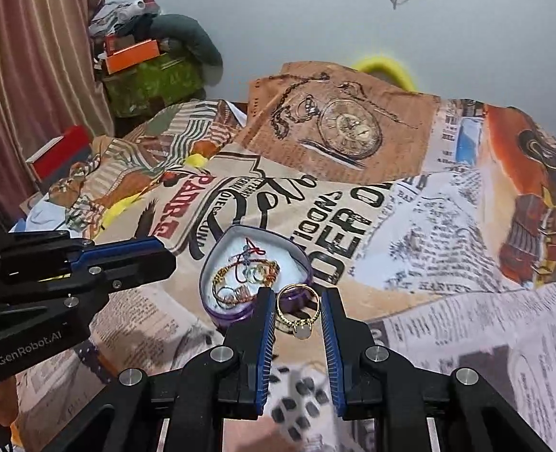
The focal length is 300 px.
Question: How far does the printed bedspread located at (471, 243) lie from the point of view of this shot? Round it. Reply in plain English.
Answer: The range from the camera to the printed bedspread located at (471, 243) is 0.27 meters.

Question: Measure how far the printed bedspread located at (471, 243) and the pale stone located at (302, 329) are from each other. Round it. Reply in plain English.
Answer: The distance separating the printed bedspread located at (471, 243) and the pale stone located at (302, 329) is roughly 0.20 meters.

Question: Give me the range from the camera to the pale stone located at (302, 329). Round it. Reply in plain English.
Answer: The range from the camera to the pale stone located at (302, 329) is 0.24 meters.

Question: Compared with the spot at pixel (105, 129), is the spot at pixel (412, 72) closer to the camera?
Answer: yes

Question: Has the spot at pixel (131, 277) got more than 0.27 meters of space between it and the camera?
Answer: no

